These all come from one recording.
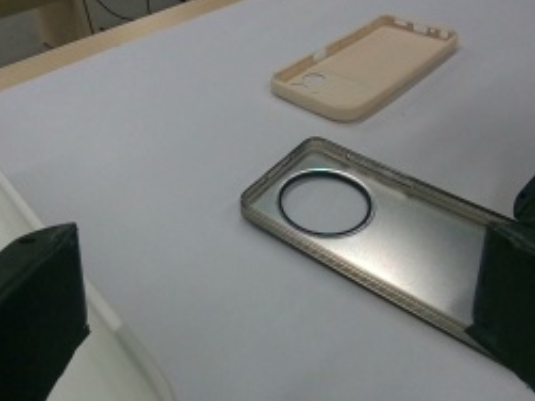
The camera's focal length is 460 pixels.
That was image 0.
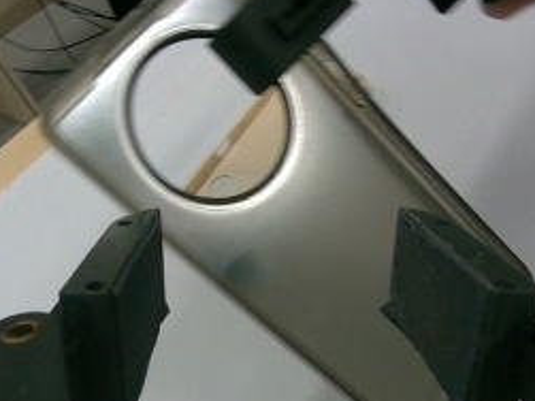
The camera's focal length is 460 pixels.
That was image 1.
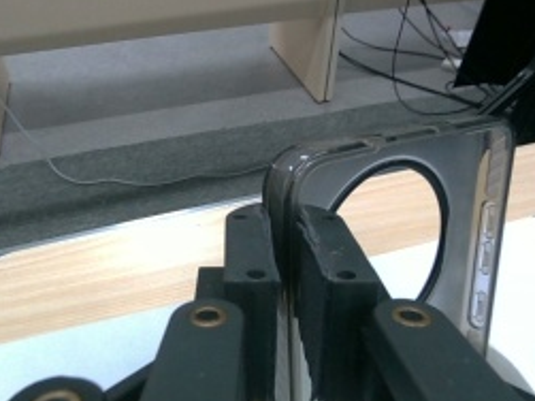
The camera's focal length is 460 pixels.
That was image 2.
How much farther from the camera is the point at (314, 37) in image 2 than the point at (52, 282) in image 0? 161.2 cm
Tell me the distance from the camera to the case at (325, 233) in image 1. 16.1 cm
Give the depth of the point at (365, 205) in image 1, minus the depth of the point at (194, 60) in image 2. -188.5 cm
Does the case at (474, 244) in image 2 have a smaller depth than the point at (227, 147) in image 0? yes
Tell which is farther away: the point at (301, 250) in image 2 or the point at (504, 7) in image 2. the point at (504, 7) in image 2
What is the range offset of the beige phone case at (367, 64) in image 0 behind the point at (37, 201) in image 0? 12.0 cm
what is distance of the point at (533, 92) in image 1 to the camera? 33.3 cm
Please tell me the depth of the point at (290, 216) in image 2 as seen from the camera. 11.2 cm
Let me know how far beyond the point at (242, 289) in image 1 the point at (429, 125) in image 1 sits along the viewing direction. 17.7 cm
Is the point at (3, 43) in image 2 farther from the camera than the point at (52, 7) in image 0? no
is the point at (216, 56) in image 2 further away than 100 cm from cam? yes
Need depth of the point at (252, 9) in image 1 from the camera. 13.2 cm
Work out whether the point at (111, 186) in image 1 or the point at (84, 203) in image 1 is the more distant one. the point at (84, 203) in image 1
